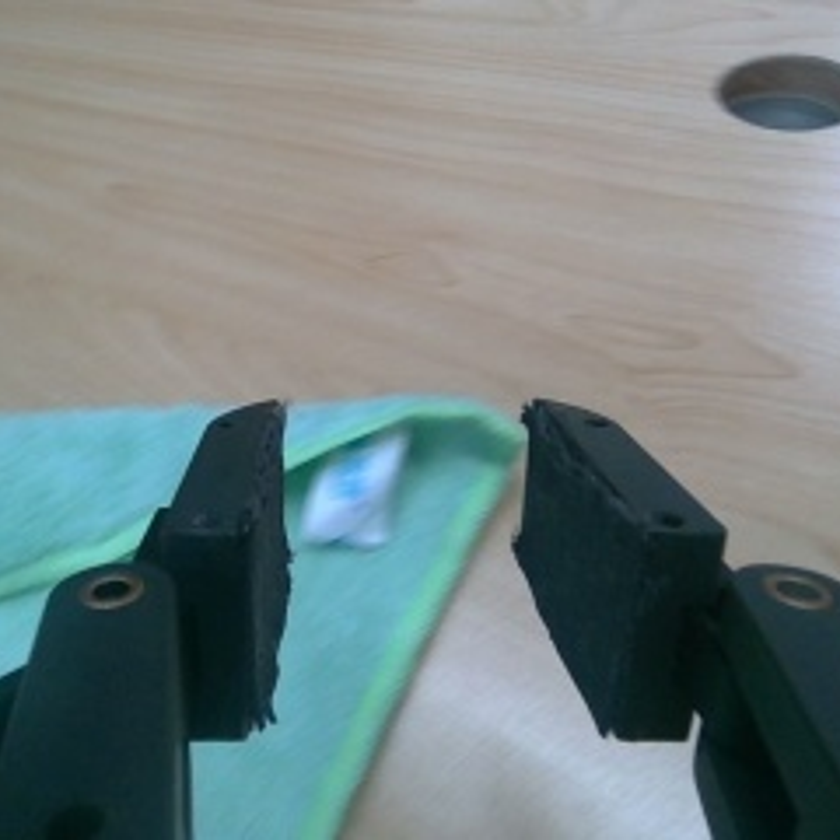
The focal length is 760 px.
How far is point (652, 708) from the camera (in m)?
0.068
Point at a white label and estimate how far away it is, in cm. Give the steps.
Position in the image: (355, 488)
Endpoints: (315, 479), (394, 496)
Span in the image = sqrt((394 - 315)^2 + (496 - 479)^2) = 81 px
True span: about 2.2 cm
Depth = focal length * true span / span in the image = 760 * 2.2 / 81 = 20.6 cm
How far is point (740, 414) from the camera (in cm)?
19.7
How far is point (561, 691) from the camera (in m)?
0.163
